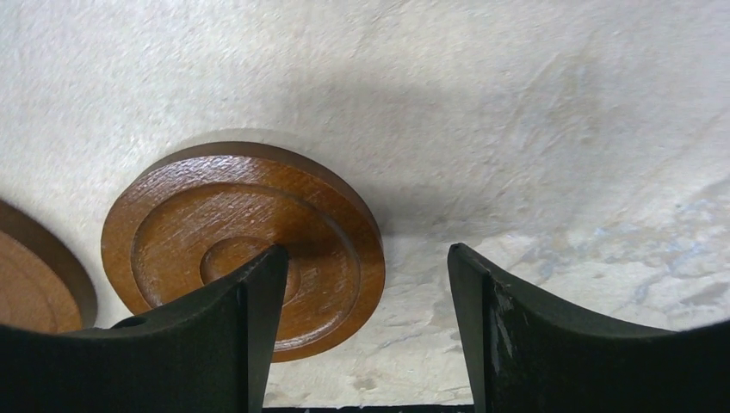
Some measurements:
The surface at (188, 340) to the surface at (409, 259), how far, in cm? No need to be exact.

About 11 cm.

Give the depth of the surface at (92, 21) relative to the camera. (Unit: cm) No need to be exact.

About 11 cm.

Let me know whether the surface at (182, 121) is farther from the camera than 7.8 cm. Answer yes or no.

Yes.

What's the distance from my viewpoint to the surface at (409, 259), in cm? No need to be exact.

About 16 cm.

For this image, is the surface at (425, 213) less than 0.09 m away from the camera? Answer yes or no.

No.

